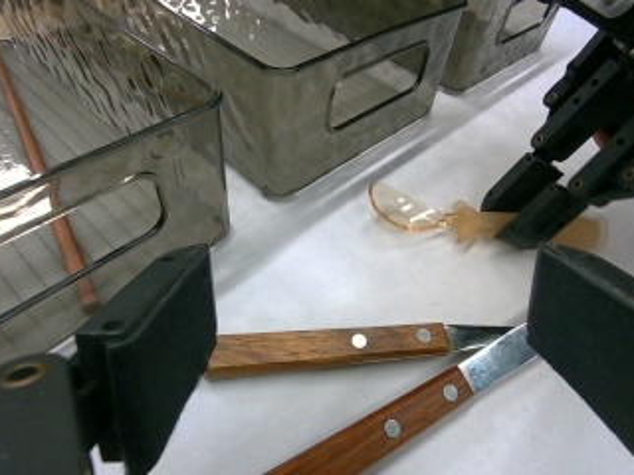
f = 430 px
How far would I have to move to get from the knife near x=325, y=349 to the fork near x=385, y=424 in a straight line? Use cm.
3.6
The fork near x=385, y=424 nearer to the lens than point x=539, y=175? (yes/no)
Yes.
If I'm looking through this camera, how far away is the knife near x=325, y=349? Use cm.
16.9
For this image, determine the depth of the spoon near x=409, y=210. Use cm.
23.9
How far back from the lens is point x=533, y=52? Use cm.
38.5
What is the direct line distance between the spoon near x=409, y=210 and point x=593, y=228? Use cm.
10.8
